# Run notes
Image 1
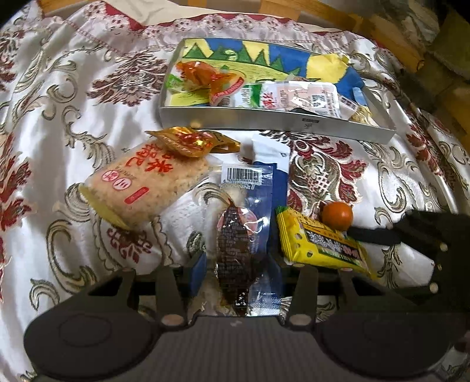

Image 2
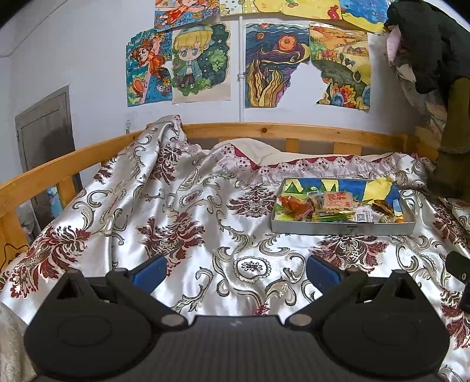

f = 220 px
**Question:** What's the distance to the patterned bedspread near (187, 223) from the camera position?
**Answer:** 44.1 cm.

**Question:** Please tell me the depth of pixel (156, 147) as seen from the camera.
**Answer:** 58.5 cm.

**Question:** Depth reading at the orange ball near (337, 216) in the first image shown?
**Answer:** 19.3 cm.

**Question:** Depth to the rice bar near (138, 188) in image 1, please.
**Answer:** 15.7 cm.

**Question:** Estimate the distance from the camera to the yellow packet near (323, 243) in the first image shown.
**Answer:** 16.6 cm.

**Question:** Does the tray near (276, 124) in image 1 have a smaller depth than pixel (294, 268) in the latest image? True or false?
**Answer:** True.

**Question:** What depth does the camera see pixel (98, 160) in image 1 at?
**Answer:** 19.0 cm.

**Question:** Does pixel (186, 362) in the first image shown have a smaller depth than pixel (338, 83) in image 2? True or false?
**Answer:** True.

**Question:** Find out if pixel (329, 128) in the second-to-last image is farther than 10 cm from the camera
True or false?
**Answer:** True.

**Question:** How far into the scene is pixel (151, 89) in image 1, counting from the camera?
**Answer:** 26.5 cm.

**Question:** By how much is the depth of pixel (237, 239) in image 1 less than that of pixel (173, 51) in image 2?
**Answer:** 59.5 cm.

